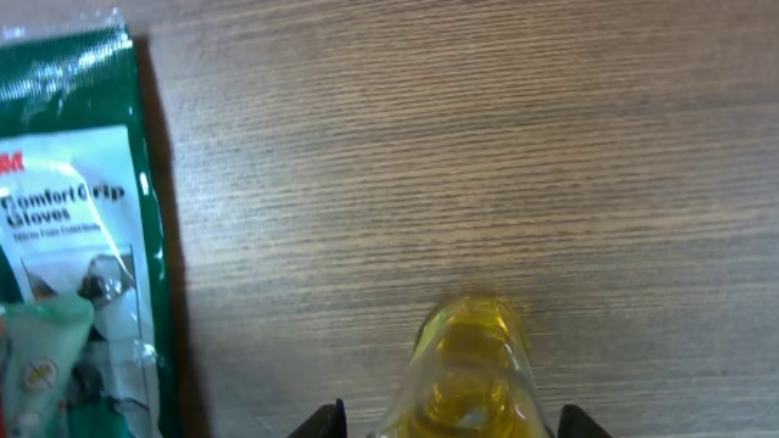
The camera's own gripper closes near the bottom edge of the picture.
The left/right displacement of the green package at (79, 244) relative to the tool tip is 5.9 in left.
The green package at (79, 244) appears at a camera distance of 7.3 in.
